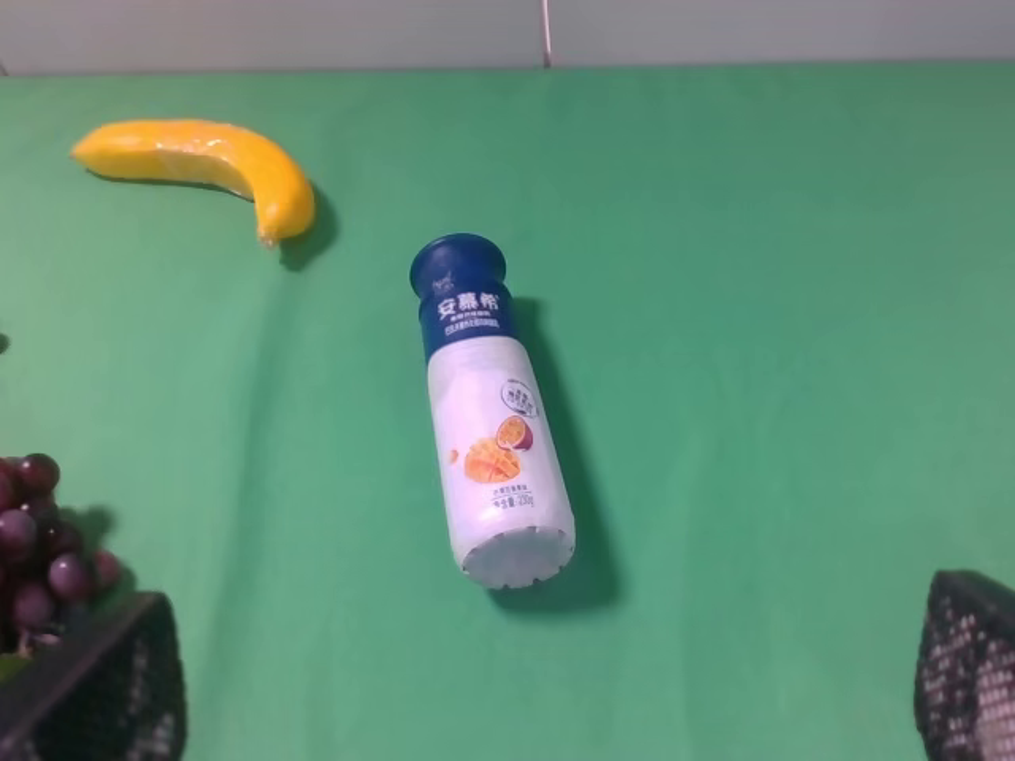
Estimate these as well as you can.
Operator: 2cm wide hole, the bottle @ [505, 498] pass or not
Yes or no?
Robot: No
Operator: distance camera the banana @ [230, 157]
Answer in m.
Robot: 0.567m
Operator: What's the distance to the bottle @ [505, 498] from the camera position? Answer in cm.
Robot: 37.8cm
